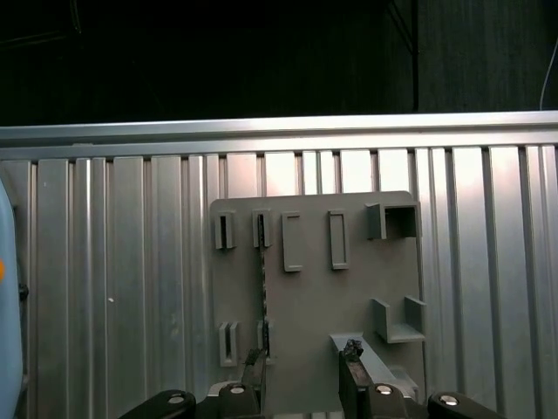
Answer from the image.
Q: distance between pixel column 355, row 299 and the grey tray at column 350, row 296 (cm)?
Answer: 0.6 centimetres
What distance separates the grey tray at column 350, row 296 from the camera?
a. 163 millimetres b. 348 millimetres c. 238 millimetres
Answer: b
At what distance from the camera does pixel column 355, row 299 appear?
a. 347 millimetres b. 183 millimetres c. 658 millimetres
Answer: a
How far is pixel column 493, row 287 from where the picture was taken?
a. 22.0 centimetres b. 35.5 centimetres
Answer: b
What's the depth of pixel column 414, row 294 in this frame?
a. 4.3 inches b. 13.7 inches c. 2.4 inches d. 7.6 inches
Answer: b
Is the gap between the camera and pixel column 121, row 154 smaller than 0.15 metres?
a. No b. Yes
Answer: a
